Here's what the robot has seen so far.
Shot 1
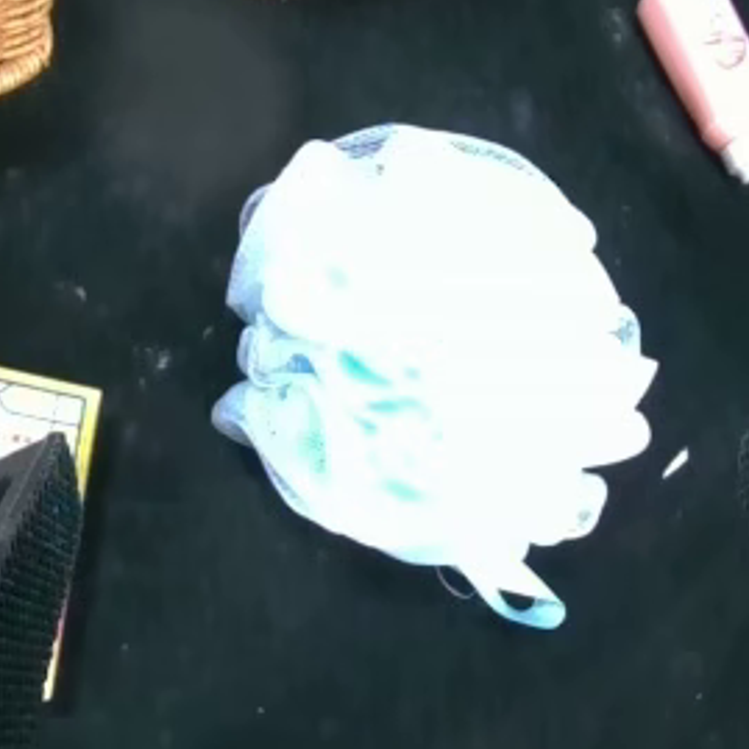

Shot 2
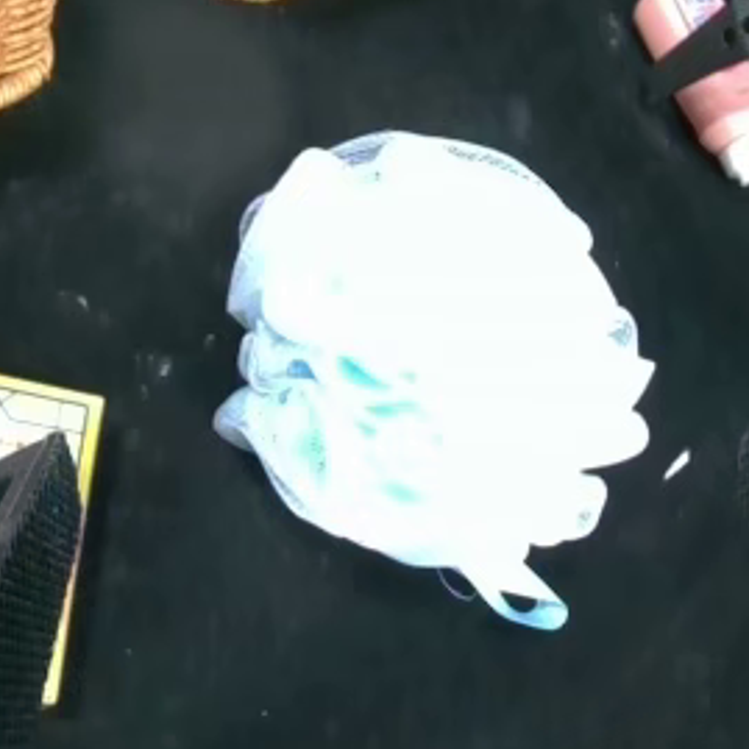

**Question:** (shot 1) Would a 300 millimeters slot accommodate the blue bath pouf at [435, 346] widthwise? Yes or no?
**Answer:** Yes.

